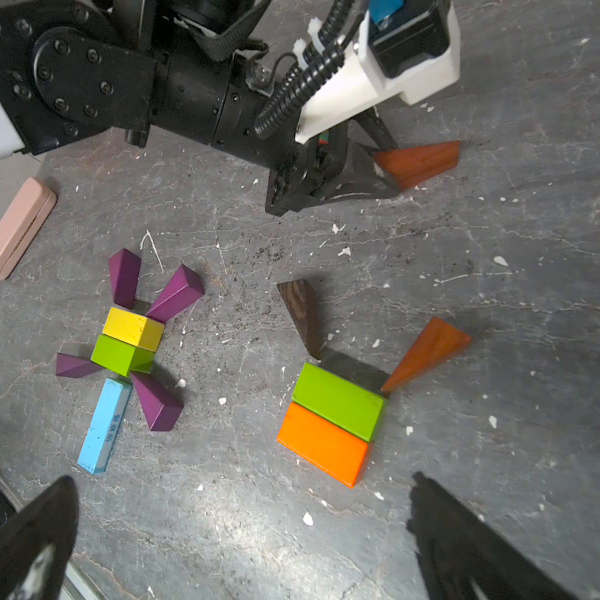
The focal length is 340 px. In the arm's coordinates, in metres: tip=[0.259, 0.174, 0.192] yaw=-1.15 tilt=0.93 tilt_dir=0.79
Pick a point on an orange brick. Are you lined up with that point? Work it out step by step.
Orange brick: pixel (322, 442)
Where the gripper would land, going straight down: (353, 467)
Error right in the picture: about -0.019 m
Error up in the picture: about 0.013 m
Picture right, in the arm's axes = (cos(yaw), sin(yaw)) = (cos(-1.15), sin(-1.15)) = (0.408, -0.913)
Picture up, in the arm's axes = (-sin(yaw), cos(yaw)) = (0.913, 0.408)
Move = error right * picture right + error up * picture up = -0.019 * (0.408, -0.913) + 0.013 * (0.913, 0.408) = (0.004, 0.023) m
New position = tip + move = (0.259, 0.174) + (0.004, 0.023) = (0.263, 0.197) m
Distance to move = sqrt(0.004^2 + 0.023^2) = 0.023 m
Lined up (within 0.02 m)? 0.023 >= 0.02, so no
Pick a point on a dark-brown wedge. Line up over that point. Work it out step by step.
Dark-brown wedge: pixel (301, 317)
Where the gripper would land, going straight down: (353, 467)
Error right in the picture: about -0.030 m
Error up in the picture: about 0.100 m
Picture right, in the arm's axes = (cos(yaw), sin(yaw)) = (cos(-1.15), sin(-1.15)) = (0.408, -0.913)
Picture up, in the arm's axes = (-sin(yaw), cos(yaw)) = (0.913, 0.408)
Move = error right * picture right + error up * picture up = -0.030 * (0.408, -0.913) + 0.100 * (0.913, 0.408) = (0.079, 0.068) m
New position = tip + move = (0.259, 0.174) + (0.079, 0.068) = (0.338, 0.242) m
Distance to move = sqrt(0.079^2 + 0.068^2) = 0.104 m
Lined up to begin with (within 0.02 m)? 0.104 >= 0.02, so no
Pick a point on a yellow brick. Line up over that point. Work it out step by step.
Yellow brick: pixel (134, 327)
Where the gripper would land, going straight down: (353, 467)
Error right in the picture: about -0.209 m
Error up in the picture: about 0.116 m
Picture right, in the arm's axes = (cos(yaw), sin(yaw)) = (cos(-1.15), sin(-1.15)) = (0.408, -0.913)
Picture up, in the arm's axes = (-sin(yaw), cos(yaw)) = (0.913, 0.408)
Move = error right * picture right + error up * picture up = -0.209 * (0.408, -0.913) + 0.116 * (0.913, 0.408) = (0.021, 0.238) m
New position = tip + move = (0.259, 0.174) + (0.021, 0.238) = (0.280, 0.412) m
Distance to move = sqrt(0.021^2 + 0.238^2) = 0.239 m
Lined up to begin with (within 0.02 m)? 0.239 >= 0.02, so no
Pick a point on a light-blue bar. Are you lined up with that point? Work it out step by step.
Light-blue bar: pixel (105, 425)
Where the gripper would land, going straight down: (353, 467)
Error right in the picture: about -0.251 m
Error up in the picture: about 0.029 m
Picture right, in the arm's axes = (cos(yaw), sin(yaw)) = (cos(-1.15), sin(-1.15)) = (0.408, -0.913)
Picture up, in the arm's axes = (-sin(yaw), cos(yaw)) = (0.913, 0.408)
Move = error right * picture right + error up * picture up = -0.251 * (0.408, -0.913) + 0.029 * (0.913, 0.408) = (-0.076, 0.241) m
New position = tip + move = (0.259, 0.174) + (-0.076, 0.241) = (0.183, 0.415) m
Distance to move = sqrt((-0.076)^2 + 0.241^2) = 0.253 m
Lined up (within 0.02 m)? 0.253 >= 0.02, so no
